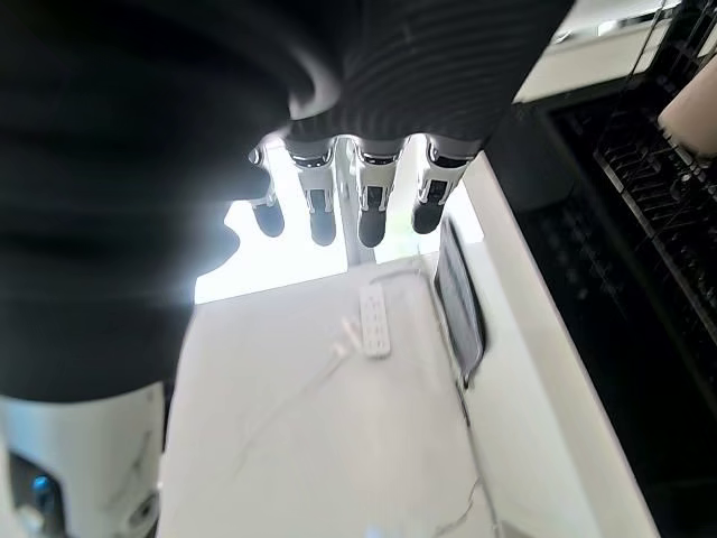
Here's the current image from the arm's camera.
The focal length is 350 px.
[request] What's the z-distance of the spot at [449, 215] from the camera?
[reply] 51.4cm
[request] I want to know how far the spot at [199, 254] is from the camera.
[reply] 6.1cm
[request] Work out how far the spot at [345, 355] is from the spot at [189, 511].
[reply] 51.6cm
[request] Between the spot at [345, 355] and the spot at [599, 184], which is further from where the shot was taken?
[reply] the spot at [345, 355]
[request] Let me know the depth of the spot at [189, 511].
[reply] 83.7cm
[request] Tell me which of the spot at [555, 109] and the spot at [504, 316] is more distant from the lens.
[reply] the spot at [555, 109]
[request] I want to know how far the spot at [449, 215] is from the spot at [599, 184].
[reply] 18.6cm
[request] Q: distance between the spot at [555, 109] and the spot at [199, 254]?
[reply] 62.1cm
